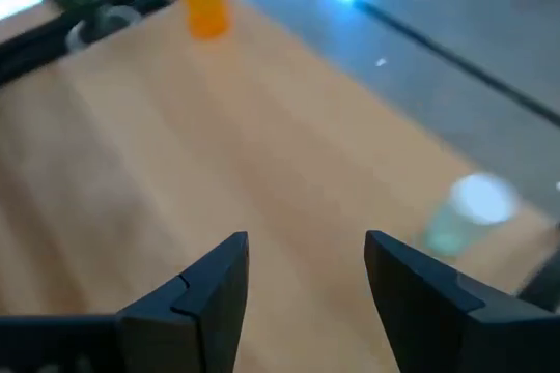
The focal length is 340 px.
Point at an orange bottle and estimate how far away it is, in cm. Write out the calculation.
Position in the image: (215, 16)
Edge pixels: (188, 19), (227, 19)
Size in pixels = 227 - 188 = 39 px
Actual size ≈ 3.7 cm
Distance from the camera = focal length * actual size / size in pixels = 340 * 3.7 / 39 = 32.3 cm
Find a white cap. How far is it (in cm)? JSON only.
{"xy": [482, 198], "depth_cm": 16.0}
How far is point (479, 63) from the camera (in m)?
1.698
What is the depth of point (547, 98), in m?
1.566
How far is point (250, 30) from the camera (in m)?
0.324
